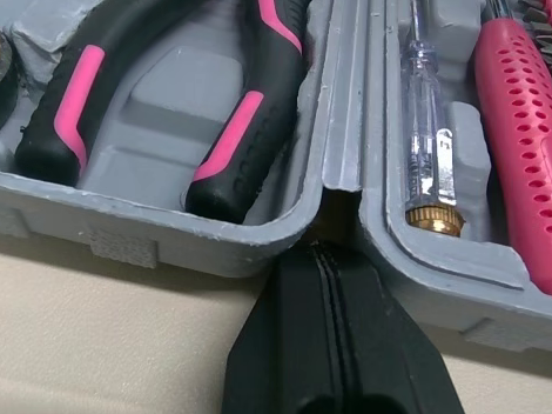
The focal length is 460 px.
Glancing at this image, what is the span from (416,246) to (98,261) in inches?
2.42

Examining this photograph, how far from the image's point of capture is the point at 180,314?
88 mm

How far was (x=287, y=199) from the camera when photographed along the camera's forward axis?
88mm

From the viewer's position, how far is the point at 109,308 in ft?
0.28

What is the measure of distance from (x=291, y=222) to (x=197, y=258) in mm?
19

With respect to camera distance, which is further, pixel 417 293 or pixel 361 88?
pixel 361 88

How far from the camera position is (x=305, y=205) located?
3.24 inches

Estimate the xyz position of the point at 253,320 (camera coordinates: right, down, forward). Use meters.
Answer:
(-0.004, 0.019, 0.078)

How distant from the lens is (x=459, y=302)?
0.08 meters

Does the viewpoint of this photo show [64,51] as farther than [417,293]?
Yes

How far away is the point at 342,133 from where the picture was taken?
0.320 ft

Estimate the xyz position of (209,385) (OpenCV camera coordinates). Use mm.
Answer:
(-12, 32, 81)

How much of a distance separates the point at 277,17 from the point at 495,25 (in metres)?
0.07

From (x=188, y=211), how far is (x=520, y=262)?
0.06 metres

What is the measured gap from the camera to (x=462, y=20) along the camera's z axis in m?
0.14

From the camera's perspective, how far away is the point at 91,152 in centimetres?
10.1

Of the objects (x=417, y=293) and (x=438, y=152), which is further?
(x=438, y=152)

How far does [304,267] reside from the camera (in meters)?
0.08

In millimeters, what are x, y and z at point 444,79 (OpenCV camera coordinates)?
(52, -39, 142)

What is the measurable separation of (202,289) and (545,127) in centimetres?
9.2

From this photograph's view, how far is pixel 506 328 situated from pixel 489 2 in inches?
4.88
